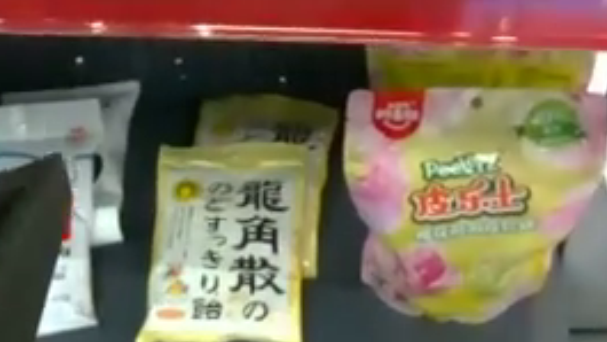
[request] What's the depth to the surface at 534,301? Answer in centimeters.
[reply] approximately 60.6 cm
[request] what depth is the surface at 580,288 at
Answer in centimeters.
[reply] approximately 119.1 cm
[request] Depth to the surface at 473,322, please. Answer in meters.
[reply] approximately 0.597 m
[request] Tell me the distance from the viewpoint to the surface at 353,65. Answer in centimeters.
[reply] approximately 69.9 cm
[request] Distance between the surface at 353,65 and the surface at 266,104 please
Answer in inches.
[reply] approximately 3.6 in
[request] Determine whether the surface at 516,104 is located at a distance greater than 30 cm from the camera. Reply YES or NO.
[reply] YES
